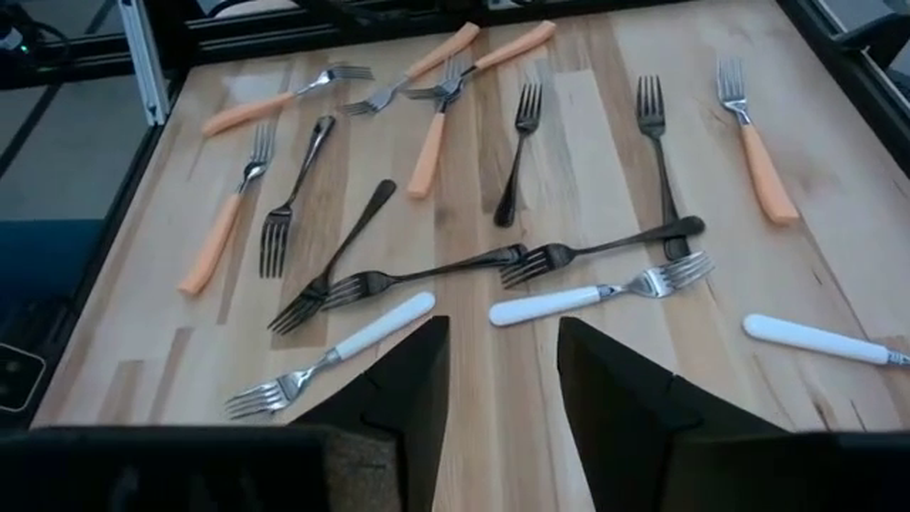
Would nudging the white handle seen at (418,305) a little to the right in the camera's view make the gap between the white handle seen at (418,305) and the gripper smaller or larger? smaller
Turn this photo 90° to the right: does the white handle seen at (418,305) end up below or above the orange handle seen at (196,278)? below
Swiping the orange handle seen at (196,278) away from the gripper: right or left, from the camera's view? left
